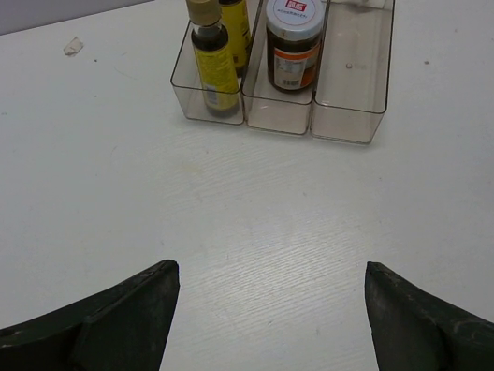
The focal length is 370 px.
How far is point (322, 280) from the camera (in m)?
0.389
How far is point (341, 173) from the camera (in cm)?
43.0
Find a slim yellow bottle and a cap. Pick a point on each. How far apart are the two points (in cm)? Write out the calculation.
Slim yellow bottle: pixel (210, 37), depth: about 34.5 cm
Cap: pixel (295, 21), depth: about 37.7 cm
Offset across the image: about 8.8 cm
Depth offset = 37.7 - 34.5 = 3.2 cm
Distance = sqrt(offset across the image^2 + depth offset^2) = sqrt(8.8^2 + 3.2^2) = 9.4 cm
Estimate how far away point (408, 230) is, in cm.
40.8
